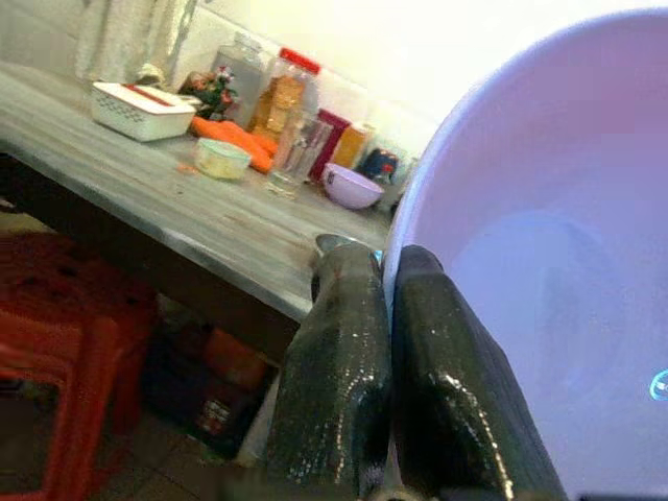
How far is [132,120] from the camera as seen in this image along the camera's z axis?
64.9 cm

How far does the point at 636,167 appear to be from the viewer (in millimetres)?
123

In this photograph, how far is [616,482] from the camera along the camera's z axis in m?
0.13

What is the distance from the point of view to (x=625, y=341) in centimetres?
13.3

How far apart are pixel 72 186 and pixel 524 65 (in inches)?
19.14

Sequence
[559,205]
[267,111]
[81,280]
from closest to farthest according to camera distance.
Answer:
[559,205]
[81,280]
[267,111]

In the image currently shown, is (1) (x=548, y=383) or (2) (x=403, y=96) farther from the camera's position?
(2) (x=403, y=96)

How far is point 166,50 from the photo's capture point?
1093mm

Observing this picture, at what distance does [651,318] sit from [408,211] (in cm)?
10.1

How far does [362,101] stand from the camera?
105.4 centimetres

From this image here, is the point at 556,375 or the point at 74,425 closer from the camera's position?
the point at 556,375

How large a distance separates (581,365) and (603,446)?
24 millimetres

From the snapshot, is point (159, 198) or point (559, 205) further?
point (159, 198)

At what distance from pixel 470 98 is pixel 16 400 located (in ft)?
3.94

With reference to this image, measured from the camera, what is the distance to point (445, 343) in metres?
0.06

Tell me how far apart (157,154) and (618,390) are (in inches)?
26.05

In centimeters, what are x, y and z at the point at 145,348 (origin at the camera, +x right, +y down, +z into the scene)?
(-35.9, 19.5, 79.8)

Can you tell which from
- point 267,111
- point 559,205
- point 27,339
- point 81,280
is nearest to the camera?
point 559,205

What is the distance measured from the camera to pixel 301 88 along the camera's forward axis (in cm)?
99.2

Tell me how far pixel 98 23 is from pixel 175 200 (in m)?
0.89

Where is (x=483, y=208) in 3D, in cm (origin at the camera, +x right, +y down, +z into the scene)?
(4.1, -1.0, 11.7)

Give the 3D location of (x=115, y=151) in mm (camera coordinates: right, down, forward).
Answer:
(-302, -128, 579)

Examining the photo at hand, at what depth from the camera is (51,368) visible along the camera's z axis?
24.71 inches
